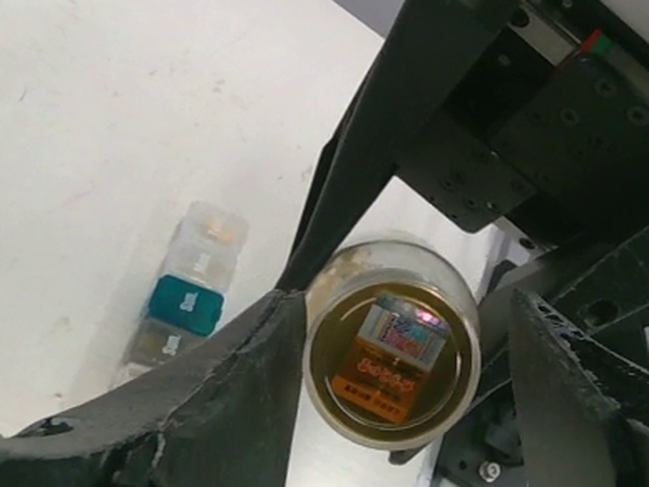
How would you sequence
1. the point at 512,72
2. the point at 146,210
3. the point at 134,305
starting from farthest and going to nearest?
1. the point at 146,210
2. the point at 134,305
3. the point at 512,72

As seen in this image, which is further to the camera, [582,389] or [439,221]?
[439,221]

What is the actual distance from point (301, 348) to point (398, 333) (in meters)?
0.022

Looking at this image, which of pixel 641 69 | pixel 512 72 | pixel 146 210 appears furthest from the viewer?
pixel 146 210

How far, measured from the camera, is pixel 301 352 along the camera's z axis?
13.8 cm

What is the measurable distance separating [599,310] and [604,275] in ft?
0.039

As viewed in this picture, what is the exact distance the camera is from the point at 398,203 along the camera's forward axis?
53.5 cm

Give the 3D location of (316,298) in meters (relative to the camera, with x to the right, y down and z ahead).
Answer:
(-0.002, 0.014, 0.166)

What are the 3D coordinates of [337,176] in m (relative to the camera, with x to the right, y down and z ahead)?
(0.004, -0.018, 0.174)

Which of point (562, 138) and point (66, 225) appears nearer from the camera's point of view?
point (562, 138)

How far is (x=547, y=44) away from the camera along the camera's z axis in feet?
0.493

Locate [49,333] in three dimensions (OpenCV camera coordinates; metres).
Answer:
(-0.149, 0.049, 0.379)

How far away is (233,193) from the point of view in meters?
0.473

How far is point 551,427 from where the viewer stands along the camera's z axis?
3.70 inches

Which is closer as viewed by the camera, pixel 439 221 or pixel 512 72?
pixel 512 72

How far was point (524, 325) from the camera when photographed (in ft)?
0.386

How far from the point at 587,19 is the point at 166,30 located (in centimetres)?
42.7

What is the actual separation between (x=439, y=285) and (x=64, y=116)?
0.366m

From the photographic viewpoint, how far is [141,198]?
44.1 cm

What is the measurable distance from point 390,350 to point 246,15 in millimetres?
474

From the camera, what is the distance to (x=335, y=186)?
175mm

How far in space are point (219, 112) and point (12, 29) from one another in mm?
144

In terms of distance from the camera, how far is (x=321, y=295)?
16.6 centimetres
